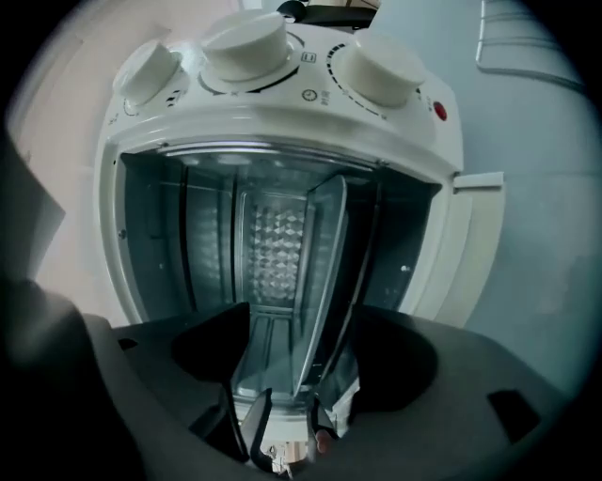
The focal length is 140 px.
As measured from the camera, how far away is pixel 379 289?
119 millimetres

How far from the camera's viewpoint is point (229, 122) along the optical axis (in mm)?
47

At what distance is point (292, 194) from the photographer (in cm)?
28.3

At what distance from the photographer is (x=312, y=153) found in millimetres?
70

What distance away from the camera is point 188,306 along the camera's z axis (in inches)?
5.31

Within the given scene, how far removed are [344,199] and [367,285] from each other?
0.314 feet

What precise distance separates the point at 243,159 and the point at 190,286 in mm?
147

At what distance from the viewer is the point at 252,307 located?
34.1 cm

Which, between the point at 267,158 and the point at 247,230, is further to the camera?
the point at 247,230

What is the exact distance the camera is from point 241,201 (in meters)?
0.272

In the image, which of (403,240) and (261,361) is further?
(261,361)

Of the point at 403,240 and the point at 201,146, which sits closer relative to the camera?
the point at 201,146

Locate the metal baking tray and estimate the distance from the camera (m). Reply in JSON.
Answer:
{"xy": [281, 320], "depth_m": 0.320}

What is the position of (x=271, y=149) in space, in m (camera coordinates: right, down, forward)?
(-0.017, -0.049, 0.069)

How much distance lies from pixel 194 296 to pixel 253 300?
0.223 metres

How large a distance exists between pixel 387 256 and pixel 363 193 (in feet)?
0.195

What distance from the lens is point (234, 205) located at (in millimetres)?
253

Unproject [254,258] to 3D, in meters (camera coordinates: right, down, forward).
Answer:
(-0.110, 0.045, 0.317)
